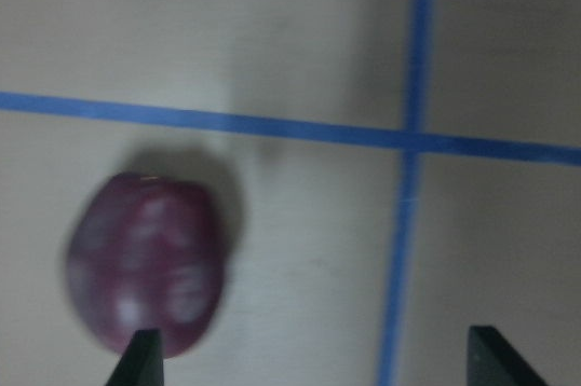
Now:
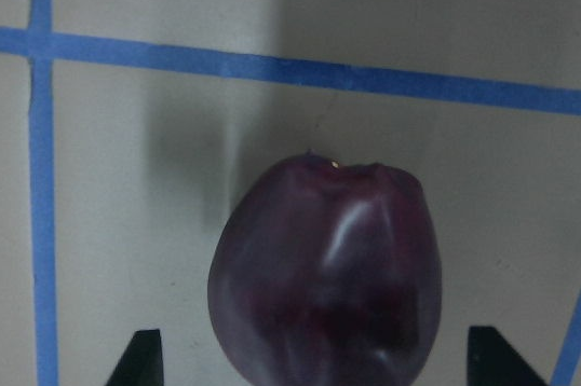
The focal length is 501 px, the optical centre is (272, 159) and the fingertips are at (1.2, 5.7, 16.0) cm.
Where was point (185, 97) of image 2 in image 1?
[64, 133]
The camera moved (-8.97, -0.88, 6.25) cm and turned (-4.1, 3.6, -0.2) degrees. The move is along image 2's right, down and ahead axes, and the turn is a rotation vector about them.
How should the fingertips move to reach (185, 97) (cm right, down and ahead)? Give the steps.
In image 1: (64, 133)
Lens distortion: small
Without the rotation = (64, 133) rotated by (4.1, -3.6, 0.2) degrees = (25, 95)
Shift in x = 25 - 185 = -160 px
Pixels from centre = 25 - 272 = -247 px
Depth = (focal length * move right - pixels from centre * move ahead) / shift = (501 * (-8.97) - (-247) * 6.25) / (-160) = (-4493.97 - (-1543.75)) / (-160) = -2950.22 / (-160) = 18.4 cm
Right of the camera = (x - centre x) * depth / focal length = (185 - 272) * 18.4 / 501 = -3.2 cm
Down from the camera = (y - centre y) * depth / focal length = (97 - 159) * 18.4 / 501 = -2.3 cm
Offset = (right, down, depth) - fingertips = (-3.2, -2.3, 18.4) - (1.2, 5.7, 16.0) = (-4.4, -8.0, 2.4) cm
Between the fingers? no
